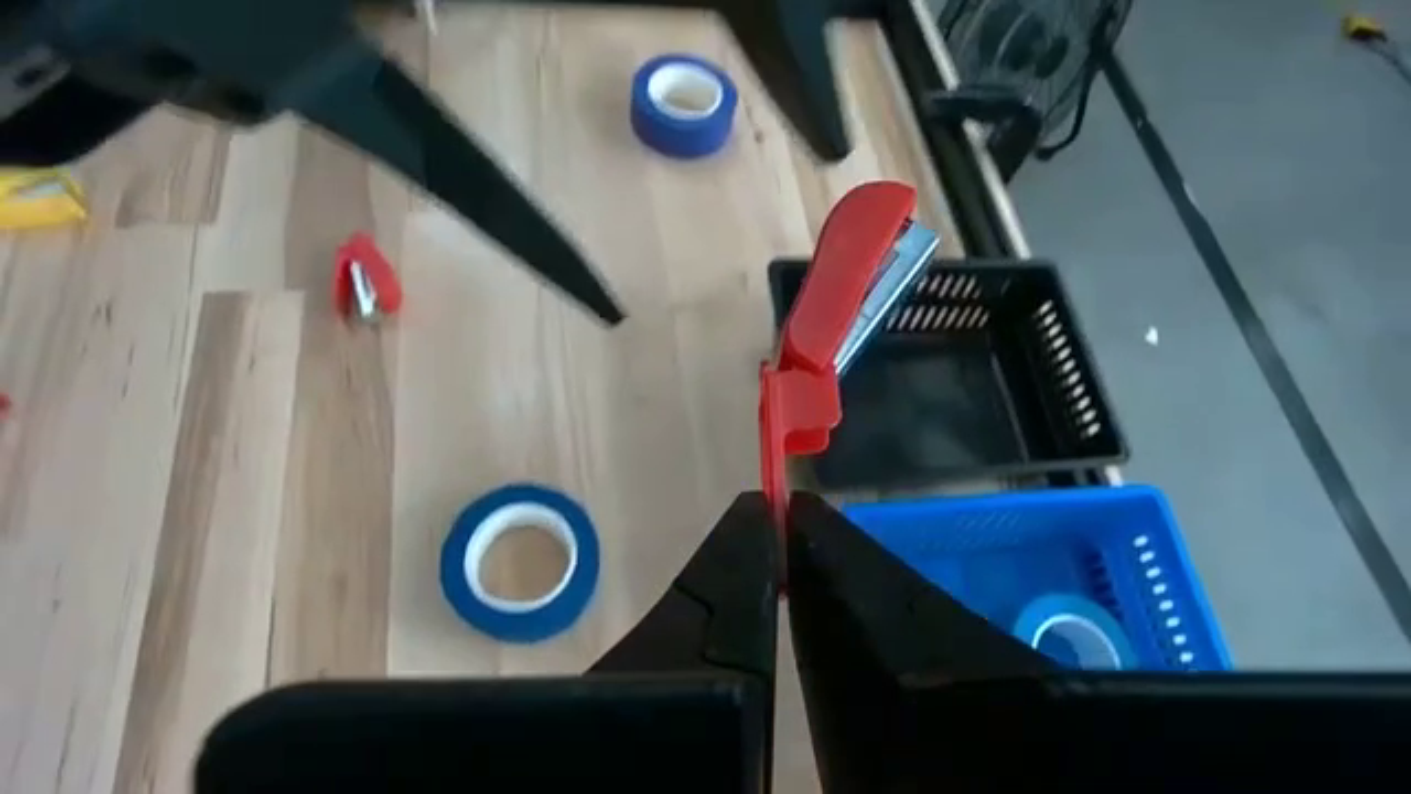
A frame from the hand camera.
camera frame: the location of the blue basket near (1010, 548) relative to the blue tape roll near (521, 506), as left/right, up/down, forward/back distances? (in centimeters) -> Right by 22.0 centimeters, down by 2.7 centimeters and forward by 4.6 centimeters.
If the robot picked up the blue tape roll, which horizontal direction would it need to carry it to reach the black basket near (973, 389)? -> Right.
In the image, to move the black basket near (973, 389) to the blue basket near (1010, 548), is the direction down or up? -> Down.
